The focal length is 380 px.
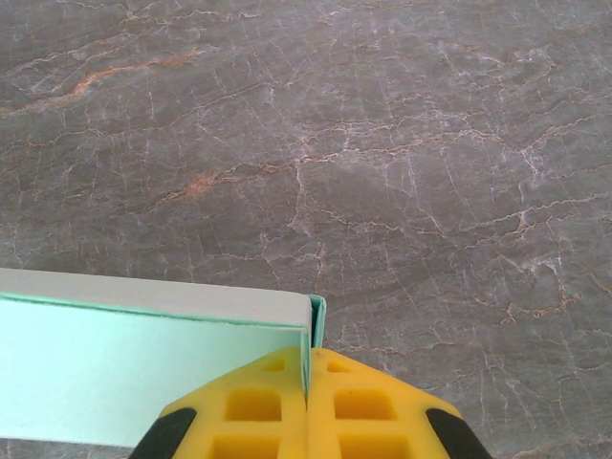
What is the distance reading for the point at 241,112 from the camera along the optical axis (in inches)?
9.68

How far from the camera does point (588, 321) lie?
20.4cm

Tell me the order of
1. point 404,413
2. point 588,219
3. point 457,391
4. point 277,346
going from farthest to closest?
point 588,219, point 457,391, point 277,346, point 404,413

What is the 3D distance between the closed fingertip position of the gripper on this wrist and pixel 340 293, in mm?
115

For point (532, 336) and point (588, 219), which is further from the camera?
point (588, 219)

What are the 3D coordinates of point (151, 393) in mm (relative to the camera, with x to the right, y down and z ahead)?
(-40, 42, 94)

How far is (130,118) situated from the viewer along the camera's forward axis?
243 millimetres

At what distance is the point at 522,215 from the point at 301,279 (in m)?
0.139

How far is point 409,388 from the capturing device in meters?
0.071

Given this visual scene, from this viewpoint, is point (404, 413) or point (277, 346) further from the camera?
point (277, 346)

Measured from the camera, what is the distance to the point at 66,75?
253 millimetres

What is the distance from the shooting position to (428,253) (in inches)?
8.49

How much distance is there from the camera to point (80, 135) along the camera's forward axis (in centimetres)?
23.8

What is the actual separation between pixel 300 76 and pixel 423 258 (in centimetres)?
14.7

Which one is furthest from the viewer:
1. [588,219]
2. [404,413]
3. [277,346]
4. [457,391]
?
[588,219]

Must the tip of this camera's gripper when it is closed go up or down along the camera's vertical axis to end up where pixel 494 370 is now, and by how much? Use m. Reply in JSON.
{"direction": "down", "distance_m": 0.040}

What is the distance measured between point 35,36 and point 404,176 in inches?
10.87

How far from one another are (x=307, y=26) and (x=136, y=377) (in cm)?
26.1

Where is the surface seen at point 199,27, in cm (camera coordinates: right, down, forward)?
(-8.0, -14.5, 27.0)

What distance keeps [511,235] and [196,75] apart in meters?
0.228

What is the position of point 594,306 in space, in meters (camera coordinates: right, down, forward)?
(0.159, 0.045, 0.207)

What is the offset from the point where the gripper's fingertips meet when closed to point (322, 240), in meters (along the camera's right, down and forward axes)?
(0.007, -0.027, 0.124)

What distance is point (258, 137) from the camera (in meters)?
0.239

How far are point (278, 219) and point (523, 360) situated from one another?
0.504 ft

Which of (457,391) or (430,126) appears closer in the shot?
(457,391)

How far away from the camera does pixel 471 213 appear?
0.736 ft

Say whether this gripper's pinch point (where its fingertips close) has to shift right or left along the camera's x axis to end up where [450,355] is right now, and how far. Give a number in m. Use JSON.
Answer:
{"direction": "right", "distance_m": 0.074}
